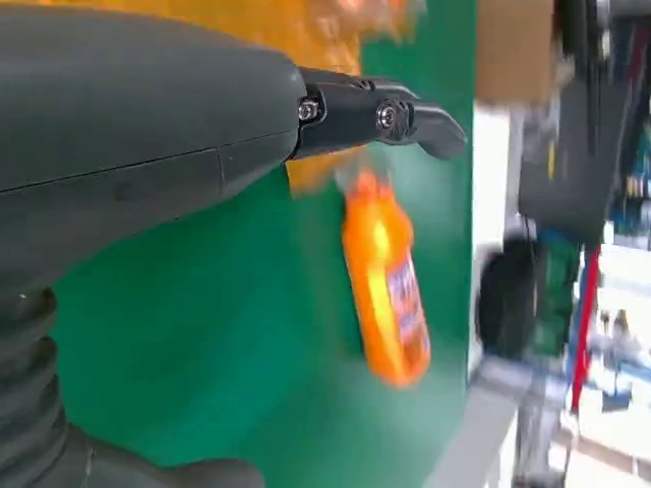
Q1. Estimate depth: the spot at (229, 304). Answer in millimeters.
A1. 375

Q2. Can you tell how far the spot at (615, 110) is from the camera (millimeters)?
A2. 745

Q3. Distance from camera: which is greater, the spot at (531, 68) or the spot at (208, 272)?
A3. spot at (531, 68)

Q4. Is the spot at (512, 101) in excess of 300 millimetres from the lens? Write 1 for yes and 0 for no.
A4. 1

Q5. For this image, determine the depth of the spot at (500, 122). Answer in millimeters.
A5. 739

